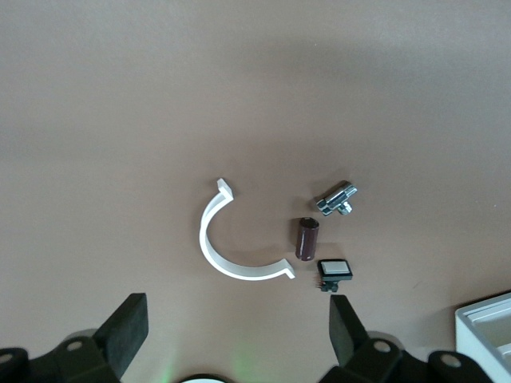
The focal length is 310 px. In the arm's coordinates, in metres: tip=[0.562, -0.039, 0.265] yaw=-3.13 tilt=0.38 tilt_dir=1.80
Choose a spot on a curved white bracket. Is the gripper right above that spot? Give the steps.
Curved white bracket: at (219, 262)
Going straight down, the gripper lands at: (231, 152)
Offset right in the picture ≈ -0.028 m
Offset up in the picture ≈ -0.170 m
Picture right, in the arm's axes = (cos(yaw), sin(yaw)) = (cos(-3.13), sin(-3.13)) = (-1.000, -0.012)
Picture up, in the arm's axes = (-sin(yaw), cos(yaw)) = (0.012, -1.000)
Move = offset right × picture right + offset up × picture up = -0.028 × (-1.000, -0.012) + (-0.170) × (0.012, -1.000) = (0.026, 0.170) m
New position = tip + move = (0.562, -0.039) + (0.026, 0.170) = (0.588, 0.131) m
Distance to move = √(0.026² + 0.170²) = 0.172 m
Lined up (within 0.02 m)? 0.172 ≥ 0.02, so no
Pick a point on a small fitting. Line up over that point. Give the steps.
Small fitting: at (335, 199)
Going straight down, the gripper lands at: (231, 152)
Offset right in the picture ≈ 0.143 m
Offset up in the picture ≈ -0.072 m
Picture right, in the arm's axes = (cos(yaw), sin(yaw)) = (cos(-3.13), sin(-3.13)) = (-1.000, -0.012)
Picture up, in the arm's axes = (-sin(yaw), cos(yaw)) = (0.012, -1.000)
Move = offset right × picture right + offset up × picture up = 0.143 × (-1.000, -0.012) + (-0.072) × (0.012, -1.000) = (-0.144, 0.070) m
New position = tip + move = (0.562, -0.039) + (-0.144, 0.070) = (0.418, 0.031) m
Distance to move = √((-0.144)² + 0.070²) = 0.160 m
Lined up before the move (within 0.02 m)? 0.160 ≥ 0.02, so no
